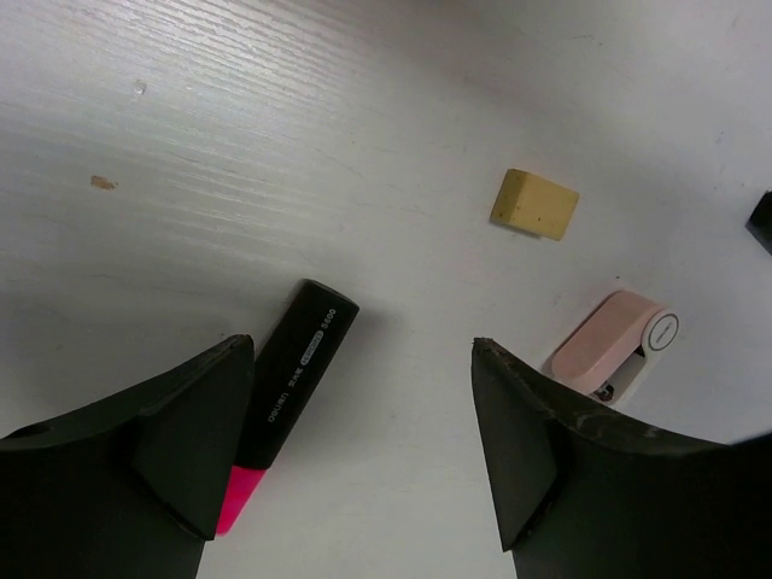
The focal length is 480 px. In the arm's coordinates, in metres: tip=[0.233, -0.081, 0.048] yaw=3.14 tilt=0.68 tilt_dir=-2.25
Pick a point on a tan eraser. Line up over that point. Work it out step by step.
Tan eraser: pixel (534, 203)
Where the gripper would land: (327, 314)
Gap right in the image ≈ 0.090 m
Gap up in the image ≈ 0.034 m
Image right, in the arm's axes = (cos(yaw), sin(yaw)) = (cos(3.14), sin(3.14)) = (-1.000, 0.002)
Image up, in the arm's axes = (-sin(yaw), cos(yaw)) = (-0.002, -1.000)
Move = gap right * image right + gap up * image up = 0.090 * (-1.000, 0.002) + 0.034 * (-0.002, -1.000) = (-0.090, -0.034) m
Target = tip + move = (0.233, -0.081) + (-0.090, -0.034) = (0.143, -0.115) m
Distance to move = sqrt((-0.090)^2 + (-0.034)^2) = 0.096 m
Already lined up (within 0.02 m)? 0.096 >= 0.02, so no
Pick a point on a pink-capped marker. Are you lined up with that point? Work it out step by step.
Pink-capped marker: pixel (290, 380)
Where the gripper would land: (327, 314)
Gap right in the image ≈ -0.016 m
Gap up in the image ≈ -0.023 m
Image right, in the arm's axes = (cos(yaw), sin(yaw)) = (cos(3.14), sin(3.14)) = (-1.000, 0.002)
Image up, in the arm's axes = (-sin(yaw), cos(yaw)) = (-0.002, -1.000)
Move = gap right * image right + gap up * image up = -0.016 * (-1.000, 0.002) + (-0.023) * (-0.002, -1.000) = (0.016, 0.023) m
Target = tip + move = (0.233, -0.081) + (0.016, 0.023) = (0.249, -0.058) m
Distance to move = sqrt(0.016^2 + 0.023^2) = 0.028 m
Lined up (within 0.02 m)? 0.028 >= 0.02, so no
